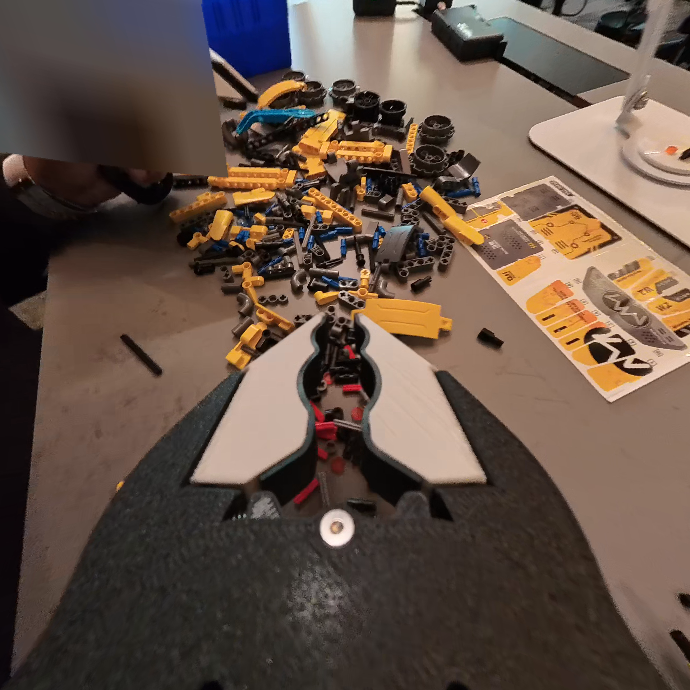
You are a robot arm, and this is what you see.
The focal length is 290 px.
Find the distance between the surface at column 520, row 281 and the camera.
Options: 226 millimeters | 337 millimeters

226 millimeters

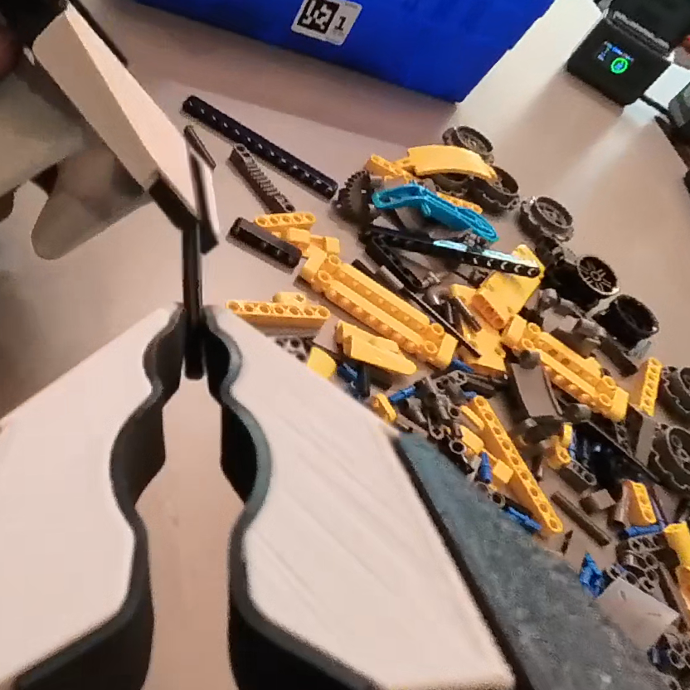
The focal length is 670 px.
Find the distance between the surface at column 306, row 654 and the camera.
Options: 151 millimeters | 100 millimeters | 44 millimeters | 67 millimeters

67 millimeters

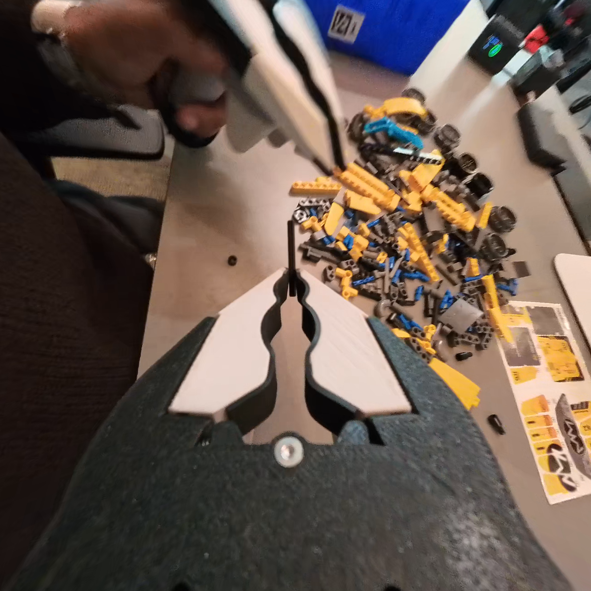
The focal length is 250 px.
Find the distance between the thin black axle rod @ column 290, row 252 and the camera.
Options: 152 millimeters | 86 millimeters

152 millimeters

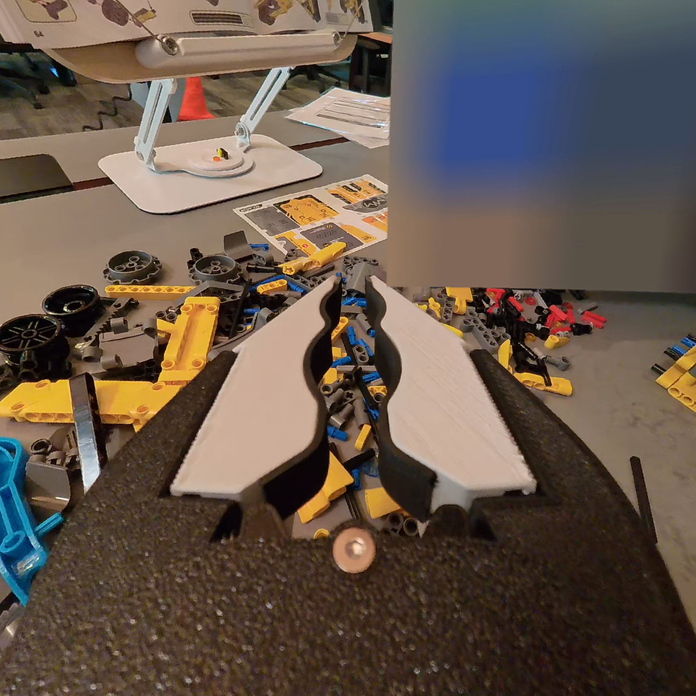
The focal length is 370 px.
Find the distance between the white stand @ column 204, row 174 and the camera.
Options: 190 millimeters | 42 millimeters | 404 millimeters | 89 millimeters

404 millimeters

